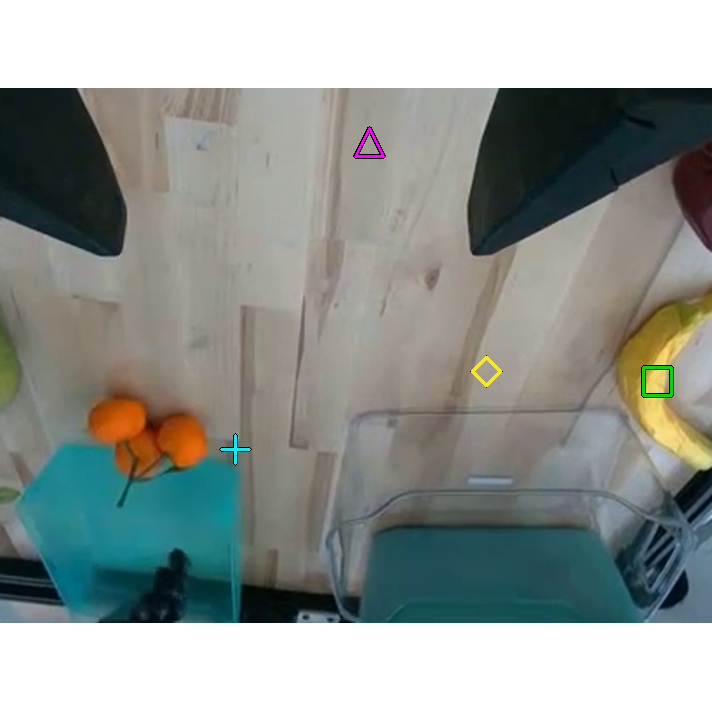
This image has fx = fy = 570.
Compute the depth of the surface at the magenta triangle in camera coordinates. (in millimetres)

315

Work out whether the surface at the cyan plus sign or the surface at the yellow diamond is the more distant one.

surface at the cyan plus sign

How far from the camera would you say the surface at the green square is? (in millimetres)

388

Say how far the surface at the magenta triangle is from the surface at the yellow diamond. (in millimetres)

200

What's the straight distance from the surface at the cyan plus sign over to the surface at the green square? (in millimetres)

346

